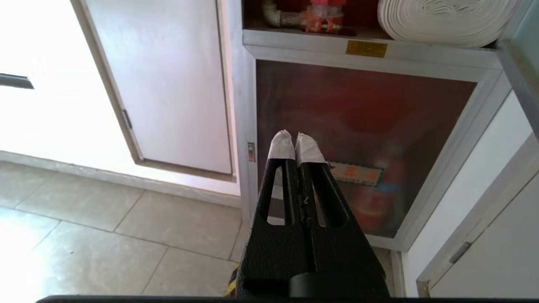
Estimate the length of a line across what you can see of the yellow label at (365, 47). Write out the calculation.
Real span ~ 9.2 cm
Edges: (347, 46), (386, 50)
Span in the image = sqrt((386 - 347)**2 + (50 - 46)**2) = 39 px
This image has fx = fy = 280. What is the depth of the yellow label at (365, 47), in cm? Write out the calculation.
Distance = focal length * real span / span in the image = 280 * 9.2 / 39 = 66.1 cm
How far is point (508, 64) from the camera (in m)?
0.53
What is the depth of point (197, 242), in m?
1.30
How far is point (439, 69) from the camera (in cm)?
65.3
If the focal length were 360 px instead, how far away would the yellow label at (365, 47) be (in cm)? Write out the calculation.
Distance = focal length * real span / span in the image = 360 * 9.2 / 39 = 84.9 cm
